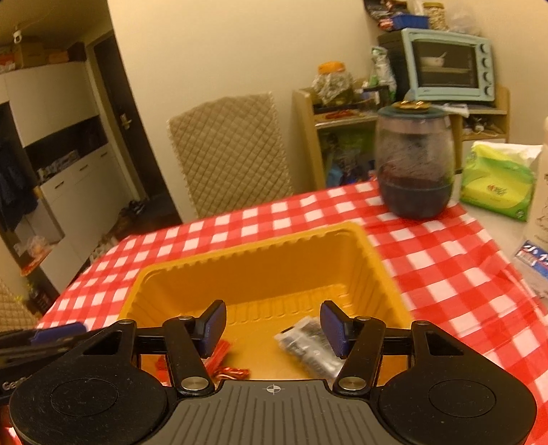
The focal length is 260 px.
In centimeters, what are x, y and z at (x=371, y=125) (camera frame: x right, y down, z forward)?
(46.3, -46.8, 117.0)

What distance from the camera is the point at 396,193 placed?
36.0 centimetres

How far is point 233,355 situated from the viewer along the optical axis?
251mm

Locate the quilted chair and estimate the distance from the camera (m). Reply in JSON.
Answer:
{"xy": [231, 155], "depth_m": 1.037}

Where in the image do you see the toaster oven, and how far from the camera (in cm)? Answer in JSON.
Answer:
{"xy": [450, 65], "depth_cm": 78.1}

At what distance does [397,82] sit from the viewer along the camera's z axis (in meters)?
0.92

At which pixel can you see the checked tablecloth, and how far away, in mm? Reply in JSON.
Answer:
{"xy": [436, 266], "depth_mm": 282}

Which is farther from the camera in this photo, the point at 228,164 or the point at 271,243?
the point at 228,164

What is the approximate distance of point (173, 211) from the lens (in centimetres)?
264.1

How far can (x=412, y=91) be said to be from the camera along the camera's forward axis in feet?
2.75

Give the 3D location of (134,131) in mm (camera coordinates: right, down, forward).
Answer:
(-1613, -1087, 2696)

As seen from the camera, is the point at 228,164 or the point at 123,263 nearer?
the point at 123,263

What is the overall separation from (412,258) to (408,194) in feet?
0.31

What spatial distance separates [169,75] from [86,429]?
135.2cm

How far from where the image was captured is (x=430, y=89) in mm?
819

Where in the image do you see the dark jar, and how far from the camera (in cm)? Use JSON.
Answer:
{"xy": [416, 162], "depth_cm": 32.4}

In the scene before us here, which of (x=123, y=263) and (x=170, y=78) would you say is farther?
(x=170, y=78)

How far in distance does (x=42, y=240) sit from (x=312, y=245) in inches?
93.68

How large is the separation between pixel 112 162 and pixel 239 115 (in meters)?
2.35

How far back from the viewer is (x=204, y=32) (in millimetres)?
976

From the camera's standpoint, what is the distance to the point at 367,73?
3.495ft
